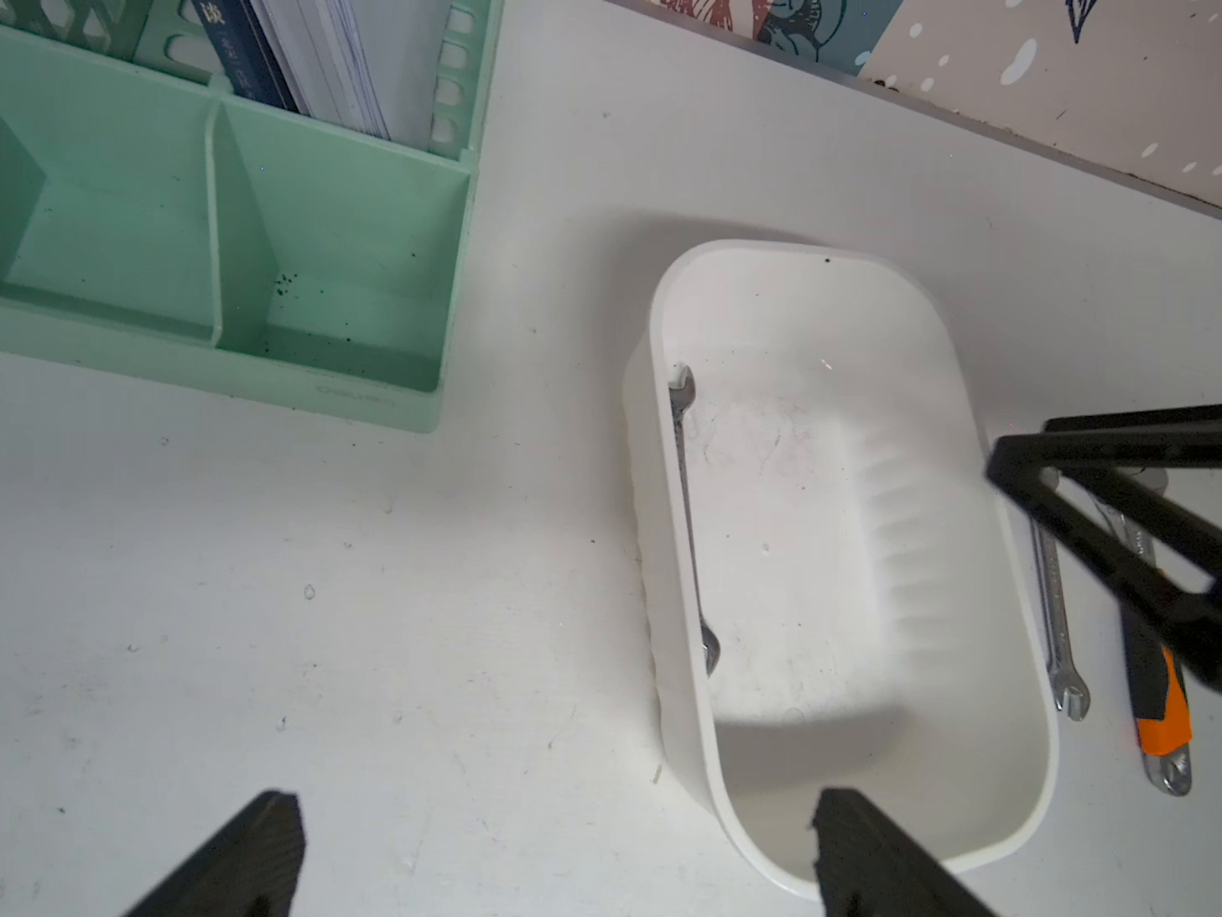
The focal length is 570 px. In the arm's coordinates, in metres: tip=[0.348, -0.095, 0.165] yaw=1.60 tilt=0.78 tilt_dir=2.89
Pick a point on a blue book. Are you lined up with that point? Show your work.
Blue book: at (237, 39)
Spot straight below the gripper: (461, 720)
Offset right in the image ≈ -0.087 m
Offset up in the image ≈ 0.192 m
Image right, in the arm's axes = (cos(yaw), sin(yaw)) = (cos(1.60), sin(1.60)) = (-0.029, 1.000)
Image up, in the arm's axes = (-sin(yaw), cos(yaw)) = (-1.000, -0.029)
Move = offset right × image right + offset up × image up = -0.087 × (-0.029, 1.000) + 0.192 × (-1.000, -0.029) = (-0.189, -0.093) m
New position = tip + move = (0.348, -0.095) + (-0.189, -0.093) = (0.159, -0.188) m
Distance to move = √((-0.189)² + (-0.093)²) = 0.211 m
Lined up (within 0.02 m)? 0.211 ≥ 0.02, so no
